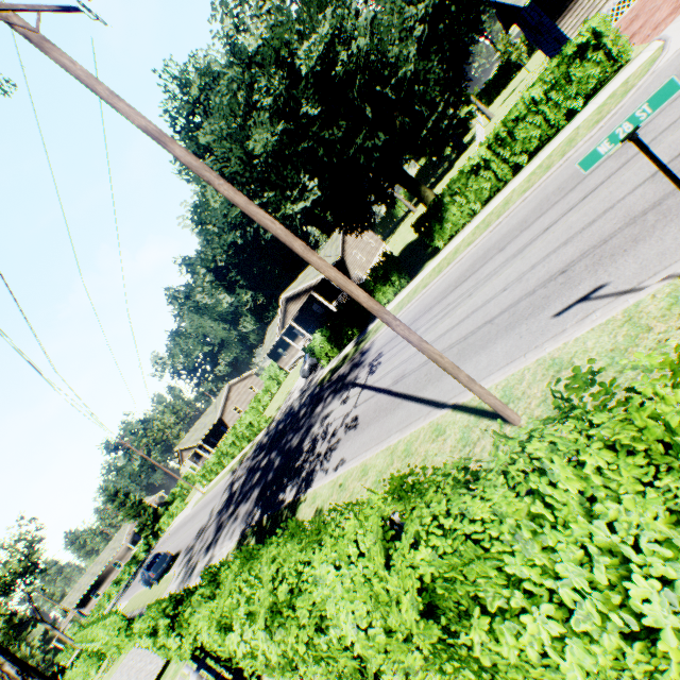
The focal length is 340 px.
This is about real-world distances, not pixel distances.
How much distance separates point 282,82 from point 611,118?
11361 mm

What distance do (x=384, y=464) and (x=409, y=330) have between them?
441 cm

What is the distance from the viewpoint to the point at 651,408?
5.64 ft

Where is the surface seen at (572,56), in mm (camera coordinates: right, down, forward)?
(8578, -10462, 12562)

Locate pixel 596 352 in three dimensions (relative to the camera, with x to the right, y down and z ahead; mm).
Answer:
(3756, 179, 4977)

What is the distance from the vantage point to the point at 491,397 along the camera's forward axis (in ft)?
17.3

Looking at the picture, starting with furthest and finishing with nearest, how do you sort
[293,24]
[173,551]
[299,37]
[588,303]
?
[173,551] → [299,37] → [293,24] → [588,303]

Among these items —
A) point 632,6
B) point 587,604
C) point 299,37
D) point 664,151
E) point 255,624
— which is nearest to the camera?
point 587,604

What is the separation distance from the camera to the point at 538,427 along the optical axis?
2520 mm

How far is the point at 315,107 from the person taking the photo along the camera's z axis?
1295cm

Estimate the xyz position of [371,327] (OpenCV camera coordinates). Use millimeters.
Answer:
(1881, -733, 20406)

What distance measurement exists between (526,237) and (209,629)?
38.4 ft

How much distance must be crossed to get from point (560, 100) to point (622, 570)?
17.2 meters

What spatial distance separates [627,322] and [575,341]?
0.75 meters

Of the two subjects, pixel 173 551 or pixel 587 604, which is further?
pixel 173 551

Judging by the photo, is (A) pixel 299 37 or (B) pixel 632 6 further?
(B) pixel 632 6

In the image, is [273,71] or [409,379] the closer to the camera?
[409,379]

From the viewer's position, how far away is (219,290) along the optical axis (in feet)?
194

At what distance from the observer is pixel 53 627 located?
39.3 meters

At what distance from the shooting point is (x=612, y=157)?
28.5ft

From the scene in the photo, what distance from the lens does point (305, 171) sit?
14570 millimetres

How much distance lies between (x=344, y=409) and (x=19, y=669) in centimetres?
1088

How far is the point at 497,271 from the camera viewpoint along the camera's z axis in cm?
1017
